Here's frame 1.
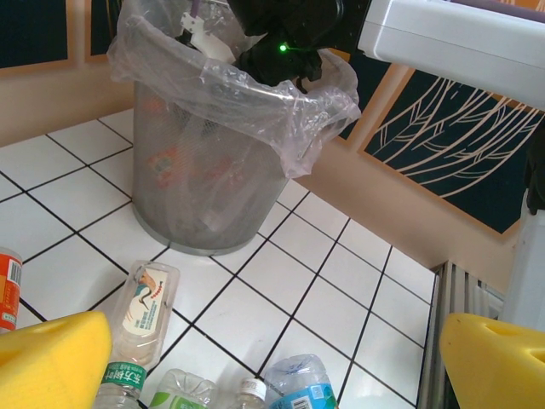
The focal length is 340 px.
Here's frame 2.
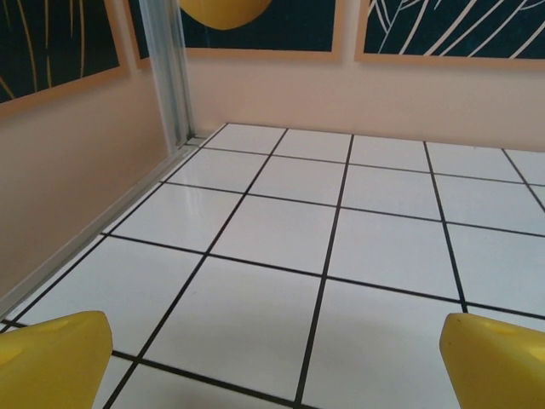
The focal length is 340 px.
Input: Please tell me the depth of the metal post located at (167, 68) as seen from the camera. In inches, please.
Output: I'd say 19.4 in.
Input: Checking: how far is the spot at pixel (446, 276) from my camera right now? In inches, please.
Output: The camera is 10.2 in from the spot at pixel (446, 276).
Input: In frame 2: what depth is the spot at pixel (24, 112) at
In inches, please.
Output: It's 12.0 in away.
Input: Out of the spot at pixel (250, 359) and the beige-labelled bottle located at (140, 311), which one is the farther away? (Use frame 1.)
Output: The spot at pixel (250, 359), I'd say.
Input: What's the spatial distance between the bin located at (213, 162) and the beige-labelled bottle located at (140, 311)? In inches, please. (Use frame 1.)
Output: Roughly 6.9 in in a straight line.
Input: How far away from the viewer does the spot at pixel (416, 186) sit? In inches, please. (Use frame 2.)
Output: That's 14.7 in.
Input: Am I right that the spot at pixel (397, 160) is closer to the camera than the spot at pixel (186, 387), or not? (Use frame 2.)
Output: No
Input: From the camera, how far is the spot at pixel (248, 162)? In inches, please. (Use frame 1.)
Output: Close to 14.9 in.
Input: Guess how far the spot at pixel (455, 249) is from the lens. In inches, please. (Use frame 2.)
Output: Estimated at 11.2 in.
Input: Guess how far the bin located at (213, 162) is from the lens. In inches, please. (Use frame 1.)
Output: Looks like 14.9 in.
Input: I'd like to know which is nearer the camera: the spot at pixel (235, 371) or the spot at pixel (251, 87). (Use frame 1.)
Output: The spot at pixel (251, 87) is closer to the camera.
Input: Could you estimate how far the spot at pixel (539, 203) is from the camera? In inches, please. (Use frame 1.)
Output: It's 11.4 in away.
